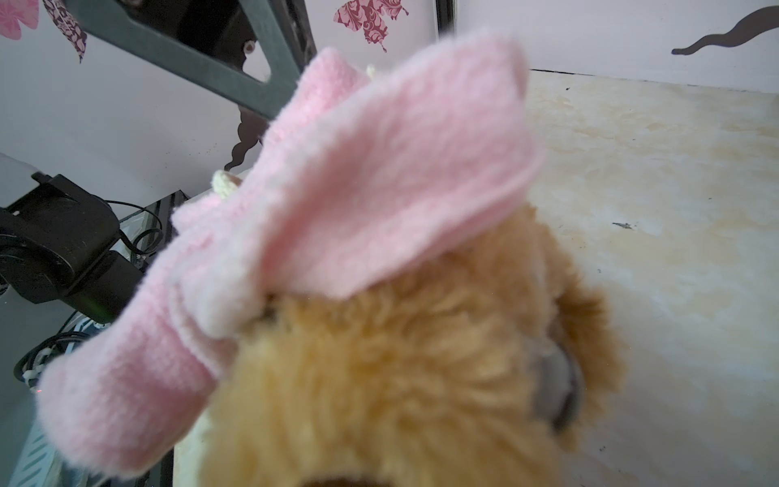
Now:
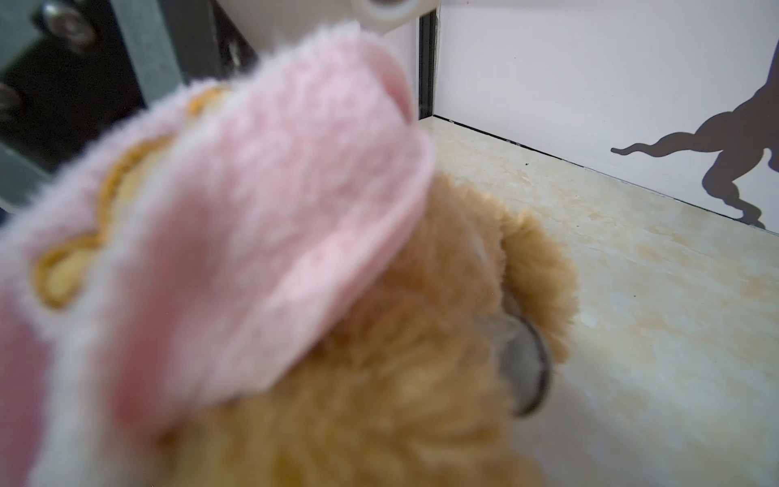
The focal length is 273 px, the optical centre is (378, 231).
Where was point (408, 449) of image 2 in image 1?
moved
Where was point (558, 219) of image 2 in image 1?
[608, 136]
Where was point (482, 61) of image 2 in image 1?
out of view
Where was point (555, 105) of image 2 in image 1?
[598, 16]
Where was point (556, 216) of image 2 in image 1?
[607, 134]
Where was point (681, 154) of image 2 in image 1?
[768, 35]
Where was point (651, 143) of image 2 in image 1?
[726, 31]
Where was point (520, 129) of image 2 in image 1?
[557, 54]
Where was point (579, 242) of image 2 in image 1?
[636, 155]
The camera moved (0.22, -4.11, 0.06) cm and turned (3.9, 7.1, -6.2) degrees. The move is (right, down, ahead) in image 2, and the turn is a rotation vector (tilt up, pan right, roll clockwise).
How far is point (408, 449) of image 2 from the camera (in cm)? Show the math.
Match in image 1: it moved, so can't triangulate
Estimated depth ~ 4.3 cm
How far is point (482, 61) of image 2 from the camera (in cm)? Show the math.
Match in image 1: out of view, so can't triangulate
Estimated depth ~ 61.8 cm
